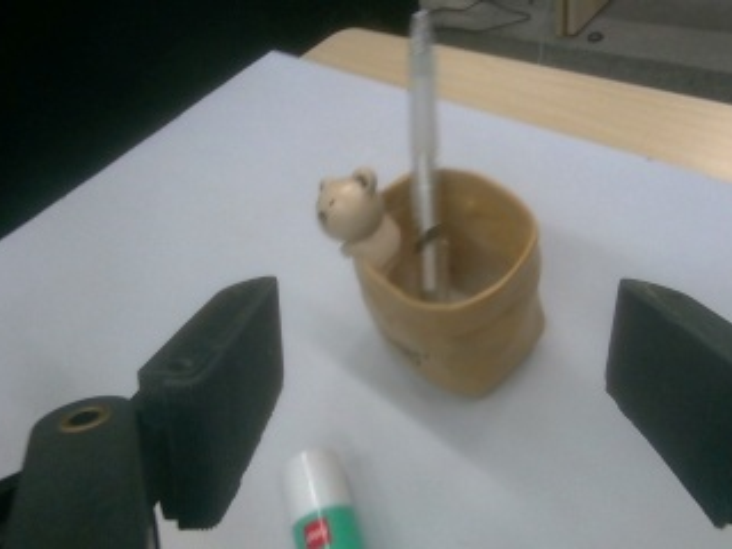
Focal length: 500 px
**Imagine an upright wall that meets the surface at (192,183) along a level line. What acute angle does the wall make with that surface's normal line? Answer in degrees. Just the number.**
0

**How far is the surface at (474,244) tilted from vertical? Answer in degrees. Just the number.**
9

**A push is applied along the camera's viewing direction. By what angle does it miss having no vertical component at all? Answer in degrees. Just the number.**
48

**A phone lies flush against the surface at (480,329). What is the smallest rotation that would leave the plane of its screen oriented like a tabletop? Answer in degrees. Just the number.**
88

